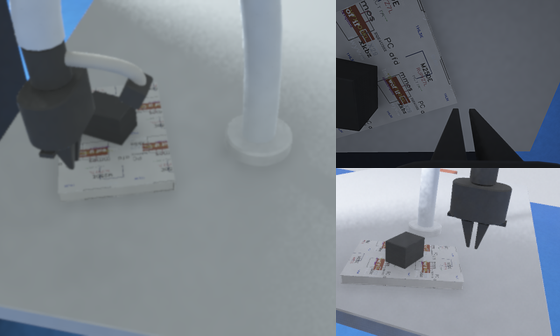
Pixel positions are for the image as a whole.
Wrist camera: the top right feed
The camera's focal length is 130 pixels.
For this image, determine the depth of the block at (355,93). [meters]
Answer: Around 0.117 m
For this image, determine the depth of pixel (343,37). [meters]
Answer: Around 0.136 m
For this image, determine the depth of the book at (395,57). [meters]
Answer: Around 0.146 m
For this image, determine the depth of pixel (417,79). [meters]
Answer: Around 0.158 m
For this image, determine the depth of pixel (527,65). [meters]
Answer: Around 0.170 m
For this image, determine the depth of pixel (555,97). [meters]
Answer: Around 1.107 m
